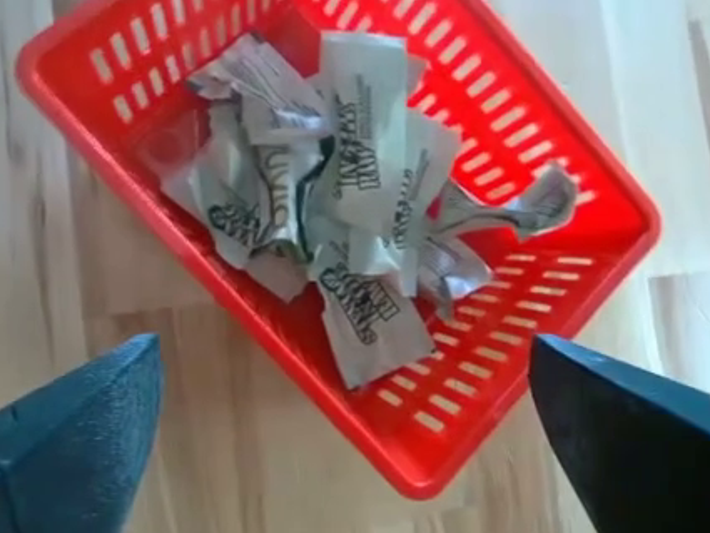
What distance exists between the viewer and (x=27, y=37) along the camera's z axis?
0.571 ft

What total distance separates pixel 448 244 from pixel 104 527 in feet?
0.483

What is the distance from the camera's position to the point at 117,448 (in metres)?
0.082

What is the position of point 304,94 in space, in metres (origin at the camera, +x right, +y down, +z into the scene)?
(-0.018, -0.060, 0.186)

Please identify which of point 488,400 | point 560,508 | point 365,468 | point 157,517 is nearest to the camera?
point 488,400

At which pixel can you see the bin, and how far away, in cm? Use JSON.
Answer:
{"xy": [343, 211], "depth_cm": 17.2}

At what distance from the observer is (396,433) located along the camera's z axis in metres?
0.162

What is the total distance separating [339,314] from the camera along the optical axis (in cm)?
18.3

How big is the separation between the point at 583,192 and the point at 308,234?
8.7cm

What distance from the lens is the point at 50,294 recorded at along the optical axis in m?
0.170

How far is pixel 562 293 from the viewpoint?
171 mm

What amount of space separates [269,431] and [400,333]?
57 mm

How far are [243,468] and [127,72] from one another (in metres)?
0.134

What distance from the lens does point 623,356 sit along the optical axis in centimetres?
23.1

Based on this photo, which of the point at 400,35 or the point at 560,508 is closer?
the point at 400,35

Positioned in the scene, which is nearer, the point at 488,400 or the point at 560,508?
the point at 488,400

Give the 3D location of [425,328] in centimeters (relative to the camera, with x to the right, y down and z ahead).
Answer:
(2.3, 2.1, 18.6)

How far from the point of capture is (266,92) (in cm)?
18.4
